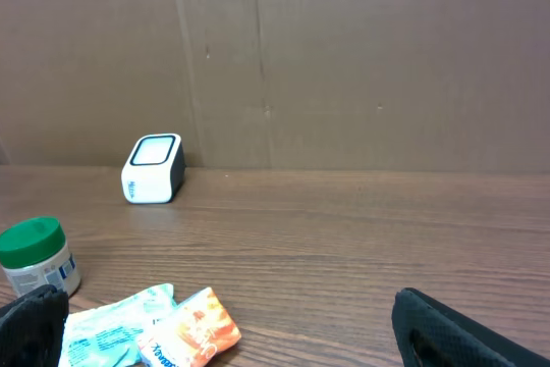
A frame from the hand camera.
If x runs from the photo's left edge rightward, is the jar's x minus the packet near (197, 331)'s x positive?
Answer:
no
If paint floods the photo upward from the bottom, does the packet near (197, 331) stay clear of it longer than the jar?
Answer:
no
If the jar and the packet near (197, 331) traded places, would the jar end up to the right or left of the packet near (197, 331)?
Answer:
right
